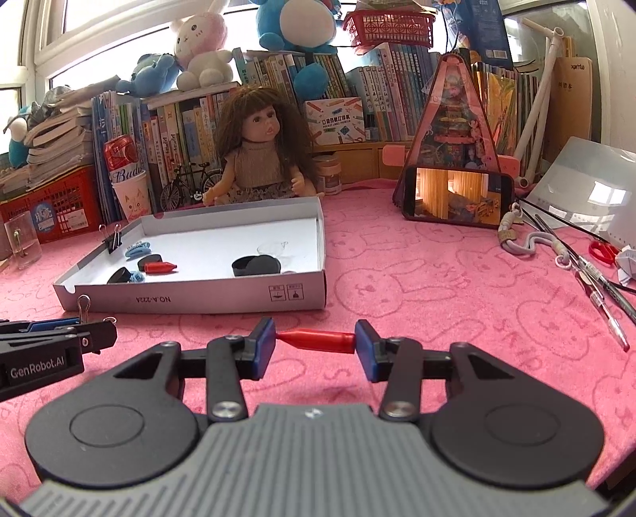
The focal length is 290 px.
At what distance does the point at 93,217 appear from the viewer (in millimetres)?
531

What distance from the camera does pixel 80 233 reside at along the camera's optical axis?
536 mm

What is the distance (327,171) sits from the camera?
1.772ft

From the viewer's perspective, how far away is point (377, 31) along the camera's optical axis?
0.519 m

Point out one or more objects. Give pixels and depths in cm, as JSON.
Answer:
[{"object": "red pen cap", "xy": [318, 341], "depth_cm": 13.3}, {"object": "pink house model", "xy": [457, 195], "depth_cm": 37.9}, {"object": "tray", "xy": [199, 296], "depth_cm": 23.2}]

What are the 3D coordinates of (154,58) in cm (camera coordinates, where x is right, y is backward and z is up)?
(-38.5, -52.3, 47.1)

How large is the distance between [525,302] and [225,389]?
0.837ft

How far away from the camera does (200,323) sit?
231 millimetres

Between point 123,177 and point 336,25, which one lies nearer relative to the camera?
point 123,177

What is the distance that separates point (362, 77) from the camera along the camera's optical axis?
53.9cm

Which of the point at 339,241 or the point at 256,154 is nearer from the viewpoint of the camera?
the point at 339,241

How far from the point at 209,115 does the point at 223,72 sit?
0.107 m

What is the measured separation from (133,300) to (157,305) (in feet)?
0.088

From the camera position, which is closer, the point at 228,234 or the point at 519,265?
the point at 519,265

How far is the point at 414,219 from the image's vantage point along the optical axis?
406mm

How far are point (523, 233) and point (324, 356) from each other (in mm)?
331

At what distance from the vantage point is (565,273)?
23.7cm

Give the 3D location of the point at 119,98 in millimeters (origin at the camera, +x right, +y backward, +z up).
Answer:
(-431, -486, 344)
